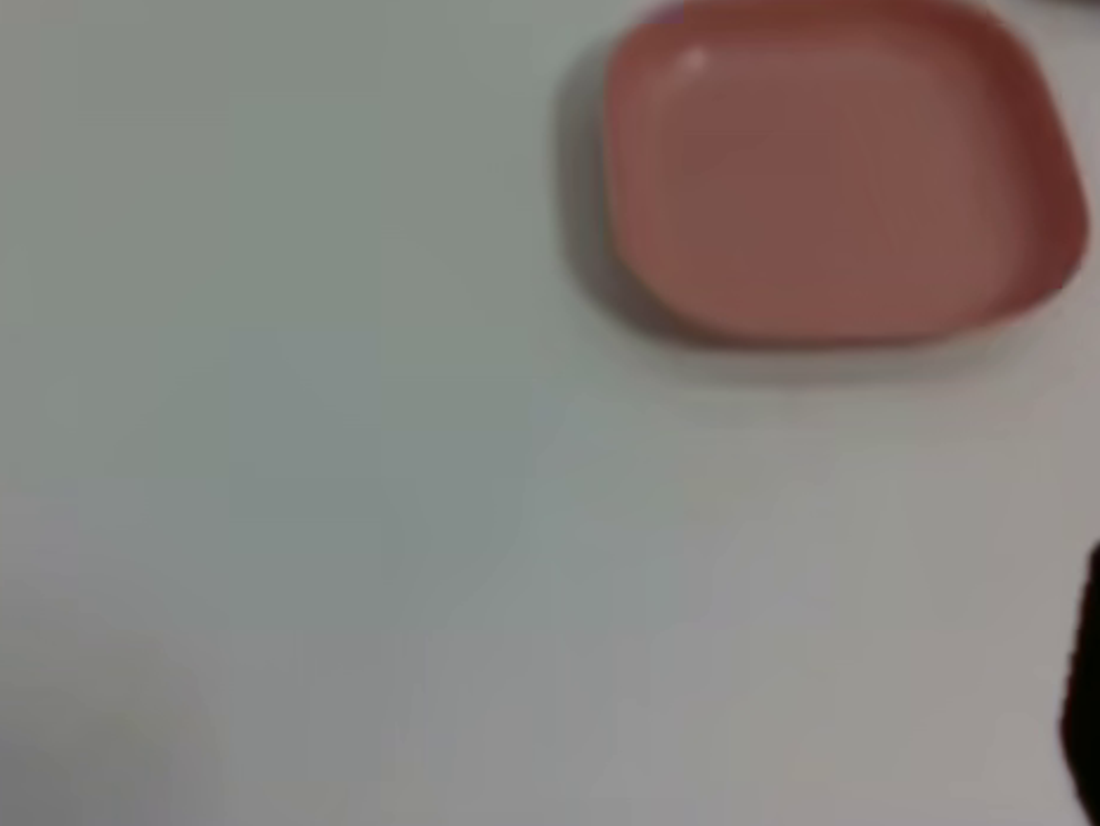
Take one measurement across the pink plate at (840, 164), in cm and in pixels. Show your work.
Physical span ≈ 13.5 cm
Edge pixels: (609, 177), (1069, 152)
Span in the image = √((1069 − 609)² + (177 − 152)²) = 461 px
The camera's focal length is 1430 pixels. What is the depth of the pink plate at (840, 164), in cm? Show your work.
Depth = focal length × physical span / span in the image = 1430 × 13.5 / 461 = 41.9 cm
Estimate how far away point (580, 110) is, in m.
0.476
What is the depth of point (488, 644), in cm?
36.6
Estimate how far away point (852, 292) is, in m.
0.424
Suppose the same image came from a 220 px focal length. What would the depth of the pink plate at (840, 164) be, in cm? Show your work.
Depth = focal length × physical span / span in the image = 220 × 13.5 / 461 = 6.4 cm
